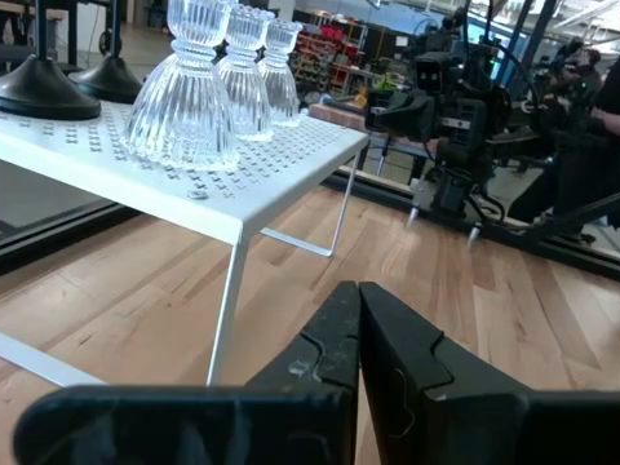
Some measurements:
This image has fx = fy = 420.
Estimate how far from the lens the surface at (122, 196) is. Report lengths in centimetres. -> approximately 20.5cm
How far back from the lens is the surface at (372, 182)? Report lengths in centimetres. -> approximately 82.9cm
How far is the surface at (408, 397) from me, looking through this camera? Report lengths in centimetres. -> approximately 6.2cm
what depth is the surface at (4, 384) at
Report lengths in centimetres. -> approximately 26.7cm
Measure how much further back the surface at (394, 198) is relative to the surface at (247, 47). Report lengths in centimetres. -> approximately 44.7cm
